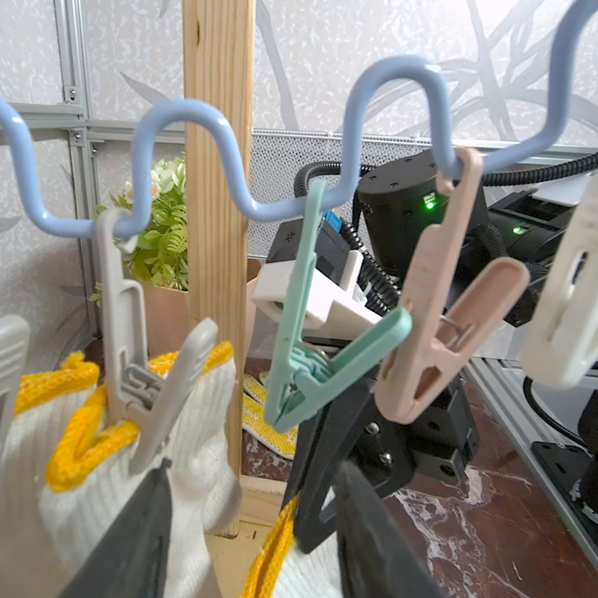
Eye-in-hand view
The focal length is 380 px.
* **finger-to-teal clip at (323,362) gap (cm):** 4.4
